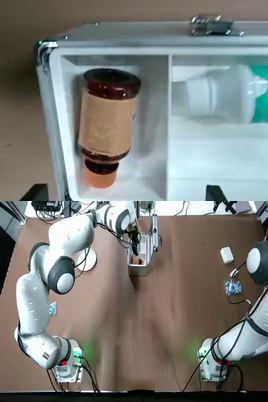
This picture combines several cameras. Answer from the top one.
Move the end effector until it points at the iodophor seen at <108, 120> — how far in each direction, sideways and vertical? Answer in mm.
Left 18 mm, up 32 mm.

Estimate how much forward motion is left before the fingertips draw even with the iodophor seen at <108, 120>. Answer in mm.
46 mm.

